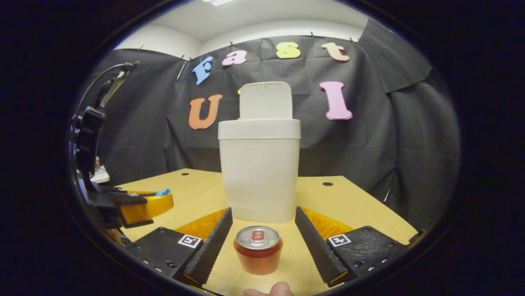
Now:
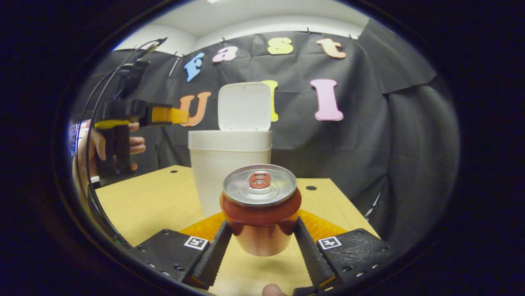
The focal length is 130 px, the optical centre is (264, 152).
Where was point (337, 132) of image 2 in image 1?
[347, 130]
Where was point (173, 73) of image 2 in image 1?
[181, 76]
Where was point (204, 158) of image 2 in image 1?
[237, 147]
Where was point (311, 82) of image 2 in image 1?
[320, 84]
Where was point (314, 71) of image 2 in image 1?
[322, 74]
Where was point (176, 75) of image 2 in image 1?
[185, 78]
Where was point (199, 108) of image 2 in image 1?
[210, 111]
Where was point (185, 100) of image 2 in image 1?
[195, 102]
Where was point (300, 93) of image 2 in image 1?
[311, 94]
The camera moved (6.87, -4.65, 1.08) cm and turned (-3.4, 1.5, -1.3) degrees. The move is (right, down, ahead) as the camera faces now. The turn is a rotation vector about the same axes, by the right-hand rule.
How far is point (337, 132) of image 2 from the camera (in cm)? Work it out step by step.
In image 1: (347, 130)
Lens distortion: too large to triangulate
Depth by eye ≈ 63.6 cm
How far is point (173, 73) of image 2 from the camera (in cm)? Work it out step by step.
In image 1: (181, 76)
Lens distortion: too large to triangulate
Depth by eye ≈ 87.6 cm
